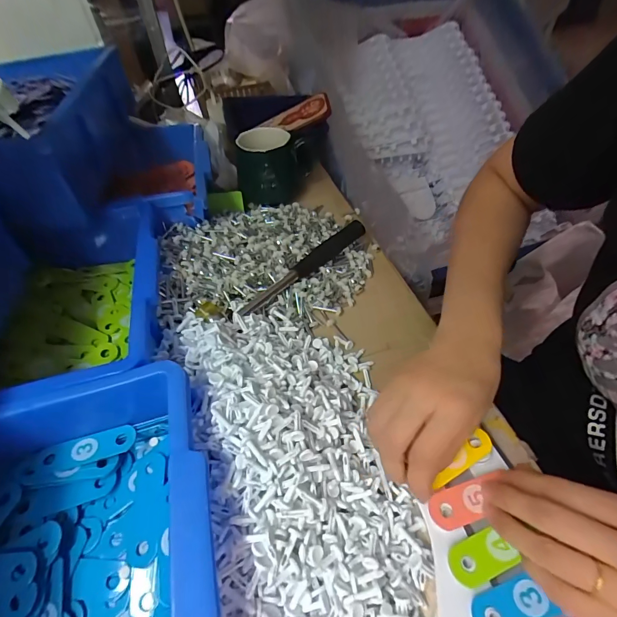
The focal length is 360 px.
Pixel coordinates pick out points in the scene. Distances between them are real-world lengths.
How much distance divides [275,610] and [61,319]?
1.124 feet

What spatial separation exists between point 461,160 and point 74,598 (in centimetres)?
112.6

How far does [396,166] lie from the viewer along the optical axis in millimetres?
1012

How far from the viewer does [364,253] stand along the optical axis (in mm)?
472

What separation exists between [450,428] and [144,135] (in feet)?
1.960

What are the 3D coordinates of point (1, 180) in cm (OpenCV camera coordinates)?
(-27.4, -11.4, 31.7)

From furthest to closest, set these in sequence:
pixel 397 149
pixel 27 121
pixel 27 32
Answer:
pixel 397 149 → pixel 27 32 → pixel 27 121

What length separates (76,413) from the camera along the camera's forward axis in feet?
0.884

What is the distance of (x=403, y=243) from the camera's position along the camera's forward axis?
938 millimetres

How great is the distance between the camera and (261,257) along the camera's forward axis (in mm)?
436

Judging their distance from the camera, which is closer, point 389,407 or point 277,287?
point 389,407

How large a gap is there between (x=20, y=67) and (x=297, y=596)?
746 mm

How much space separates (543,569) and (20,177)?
48.6cm

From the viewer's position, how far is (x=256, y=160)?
52.6 cm

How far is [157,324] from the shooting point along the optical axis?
356 mm

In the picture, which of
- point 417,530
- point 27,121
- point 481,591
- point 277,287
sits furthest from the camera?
point 27,121

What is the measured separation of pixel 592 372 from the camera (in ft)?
0.804

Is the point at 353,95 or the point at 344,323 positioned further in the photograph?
the point at 353,95

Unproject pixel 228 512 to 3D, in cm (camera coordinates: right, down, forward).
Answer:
(-5.4, 13.9, 24.2)

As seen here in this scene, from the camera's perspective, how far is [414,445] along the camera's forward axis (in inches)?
9.20

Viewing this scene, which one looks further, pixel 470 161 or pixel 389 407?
pixel 470 161

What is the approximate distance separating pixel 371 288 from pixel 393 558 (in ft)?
0.907

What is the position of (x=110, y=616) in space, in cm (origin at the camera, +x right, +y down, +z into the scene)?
(-12.9, 20.1, 23.2)
